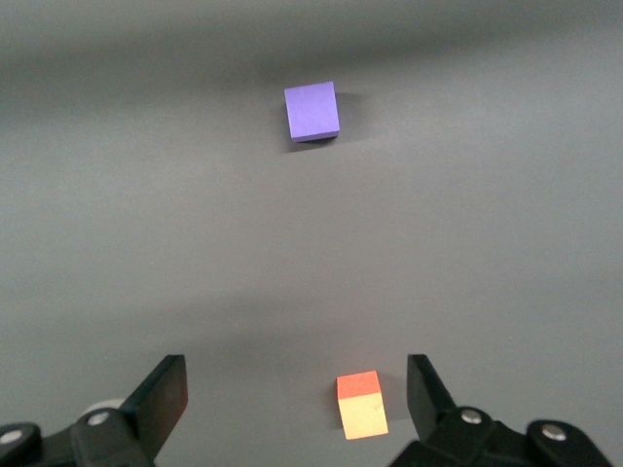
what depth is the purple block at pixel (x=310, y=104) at 461 mm
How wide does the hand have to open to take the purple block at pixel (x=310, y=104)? 58 mm
